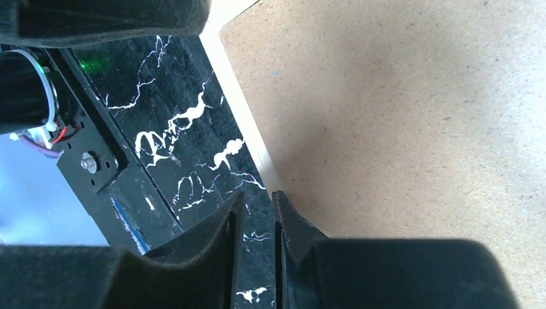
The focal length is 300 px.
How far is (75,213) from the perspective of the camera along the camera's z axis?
1.101 feet

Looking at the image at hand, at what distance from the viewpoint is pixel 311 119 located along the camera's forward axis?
0.437ft

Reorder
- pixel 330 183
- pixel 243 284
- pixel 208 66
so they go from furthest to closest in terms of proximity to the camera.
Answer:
pixel 243 284 > pixel 208 66 > pixel 330 183

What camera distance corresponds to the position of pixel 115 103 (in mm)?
231

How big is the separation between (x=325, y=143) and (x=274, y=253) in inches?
3.76

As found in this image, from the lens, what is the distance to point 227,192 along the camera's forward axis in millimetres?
200

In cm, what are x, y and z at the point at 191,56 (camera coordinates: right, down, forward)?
(-4.8, -5.7, 17.9)

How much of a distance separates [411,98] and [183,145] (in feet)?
0.49

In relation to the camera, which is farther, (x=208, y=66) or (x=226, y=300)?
(x=208, y=66)

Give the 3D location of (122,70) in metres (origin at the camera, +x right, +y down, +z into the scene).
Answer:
(-0.107, -0.059, 0.215)

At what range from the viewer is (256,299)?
221 mm

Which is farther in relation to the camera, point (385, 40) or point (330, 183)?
point (330, 183)

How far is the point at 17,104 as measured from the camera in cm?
22.9

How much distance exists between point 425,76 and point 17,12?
12.3 cm

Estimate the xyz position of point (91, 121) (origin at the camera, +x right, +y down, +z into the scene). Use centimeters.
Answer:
(-14.9, -2.7, 24.6)

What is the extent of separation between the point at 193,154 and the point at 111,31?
0.365ft

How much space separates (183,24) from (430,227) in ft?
0.43

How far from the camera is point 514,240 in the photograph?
4.31 inches

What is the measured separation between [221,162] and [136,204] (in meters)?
0.12

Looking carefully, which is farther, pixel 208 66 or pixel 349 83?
pixel 208 66

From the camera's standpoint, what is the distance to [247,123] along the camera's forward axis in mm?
151

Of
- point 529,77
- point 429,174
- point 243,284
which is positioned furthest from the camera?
point 243,284

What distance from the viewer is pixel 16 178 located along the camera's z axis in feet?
1.30
